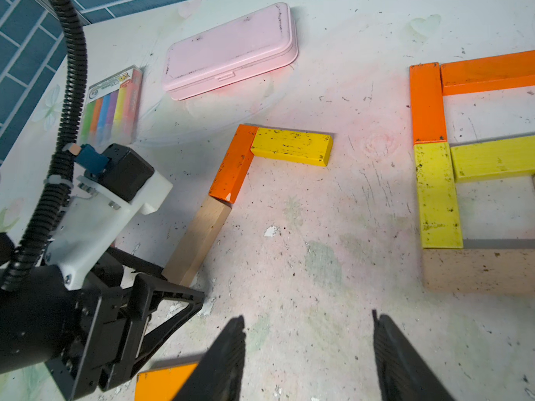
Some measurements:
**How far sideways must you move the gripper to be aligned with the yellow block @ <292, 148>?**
Left by 0.013 metres.

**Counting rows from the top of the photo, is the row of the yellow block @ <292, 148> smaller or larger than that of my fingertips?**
Smaller.

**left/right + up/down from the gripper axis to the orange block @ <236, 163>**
Left by 0.078 metres and down by 0.031 metres.

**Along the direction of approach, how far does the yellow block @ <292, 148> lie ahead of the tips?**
Roughly 0.204 metres.

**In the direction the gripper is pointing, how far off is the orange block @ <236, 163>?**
Roughly 0.210 metres.

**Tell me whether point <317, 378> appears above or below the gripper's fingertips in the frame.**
Below.

